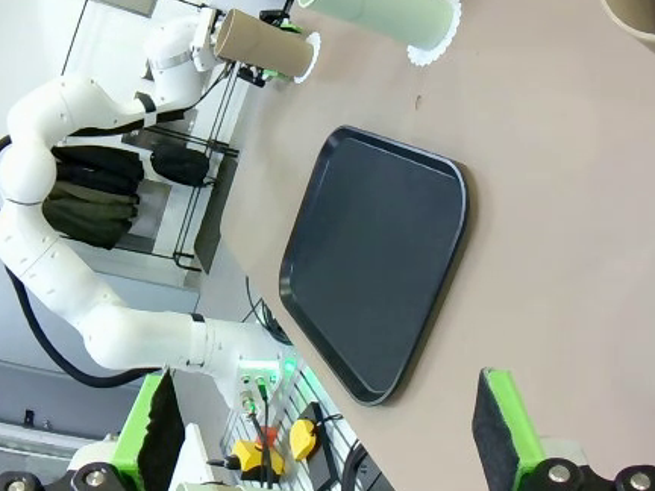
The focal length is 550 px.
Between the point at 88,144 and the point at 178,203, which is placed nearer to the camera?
the point at 88,144

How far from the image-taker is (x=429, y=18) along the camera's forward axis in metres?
0.560

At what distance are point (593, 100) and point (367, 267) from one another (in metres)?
0.318

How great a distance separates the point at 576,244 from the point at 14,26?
171.47 inches

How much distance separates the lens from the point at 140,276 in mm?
4346

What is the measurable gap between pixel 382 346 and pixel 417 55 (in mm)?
341

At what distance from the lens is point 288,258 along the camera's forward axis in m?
0.797

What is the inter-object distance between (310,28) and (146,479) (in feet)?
3.145

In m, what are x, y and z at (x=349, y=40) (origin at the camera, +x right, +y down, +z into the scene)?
(0.035, -0.312, 0.793)

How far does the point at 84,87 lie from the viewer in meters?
0.939

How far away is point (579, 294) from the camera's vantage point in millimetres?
367

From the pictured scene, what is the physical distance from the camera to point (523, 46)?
0.464m

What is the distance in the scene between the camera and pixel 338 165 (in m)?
0.739

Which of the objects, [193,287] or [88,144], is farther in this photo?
[193,287]

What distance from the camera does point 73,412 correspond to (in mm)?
4796

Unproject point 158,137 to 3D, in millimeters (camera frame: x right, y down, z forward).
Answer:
(-1338, -860, 4151)

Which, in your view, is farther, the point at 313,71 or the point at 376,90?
the point at 313,71
